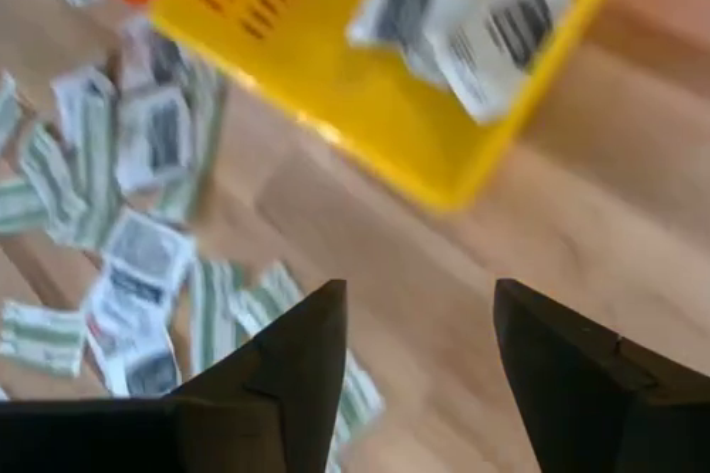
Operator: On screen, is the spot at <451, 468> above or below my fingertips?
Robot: below
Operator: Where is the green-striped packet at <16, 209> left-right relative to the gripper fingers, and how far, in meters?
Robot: left 0.244 meters
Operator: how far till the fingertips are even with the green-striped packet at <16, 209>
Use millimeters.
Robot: 178 millimeters
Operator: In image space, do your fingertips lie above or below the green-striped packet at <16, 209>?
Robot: below
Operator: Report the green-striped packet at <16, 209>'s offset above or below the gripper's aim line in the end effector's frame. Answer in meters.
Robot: down 0.042 meters
